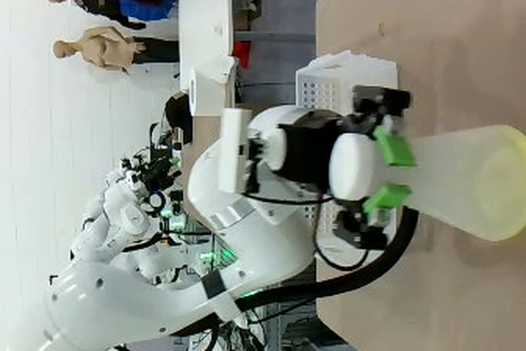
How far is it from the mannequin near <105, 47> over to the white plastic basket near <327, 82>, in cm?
Approx. 373.3 cm.
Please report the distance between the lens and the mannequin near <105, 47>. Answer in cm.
Approx. 415.6 cm.
